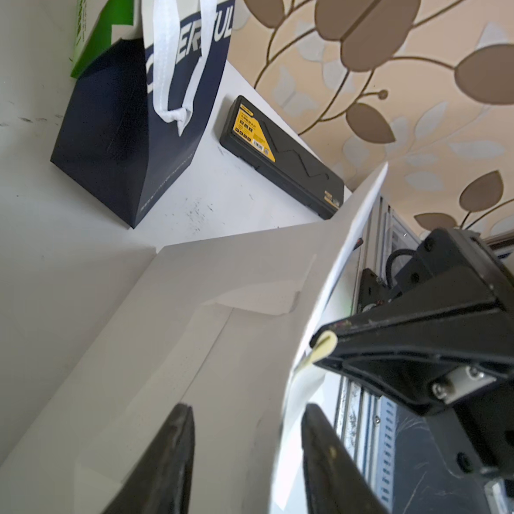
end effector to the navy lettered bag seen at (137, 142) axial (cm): 17.5
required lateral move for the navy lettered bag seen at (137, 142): left
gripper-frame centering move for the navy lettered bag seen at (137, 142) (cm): left by 8.4 / up by 5.8
